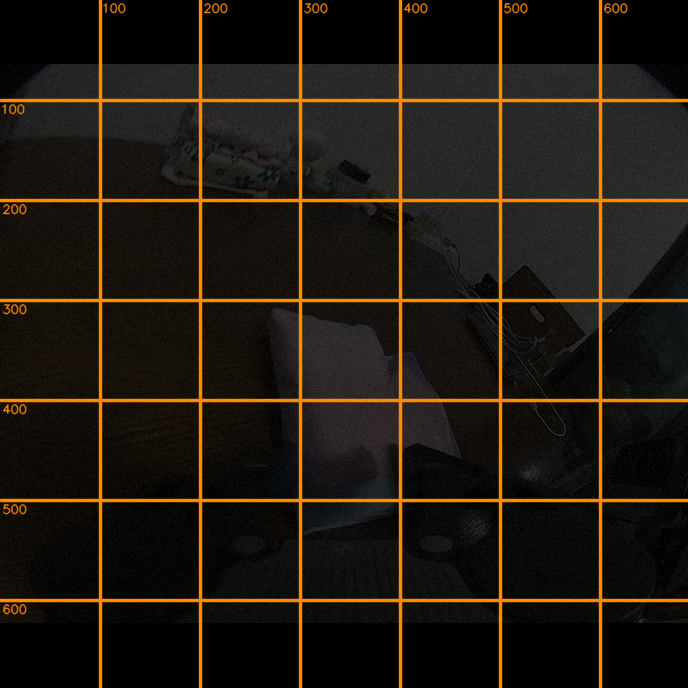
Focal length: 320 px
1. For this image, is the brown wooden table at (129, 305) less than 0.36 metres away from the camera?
yes
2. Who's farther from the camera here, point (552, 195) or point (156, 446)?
point (552, 195)
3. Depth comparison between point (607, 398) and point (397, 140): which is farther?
point (607, 398)
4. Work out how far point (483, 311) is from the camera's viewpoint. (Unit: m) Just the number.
0.693
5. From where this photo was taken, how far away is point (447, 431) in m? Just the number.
0.303
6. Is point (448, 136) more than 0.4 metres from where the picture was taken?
yes
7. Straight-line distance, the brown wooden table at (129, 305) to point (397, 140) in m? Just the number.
0.804
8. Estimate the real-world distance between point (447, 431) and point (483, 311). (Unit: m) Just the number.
0.495
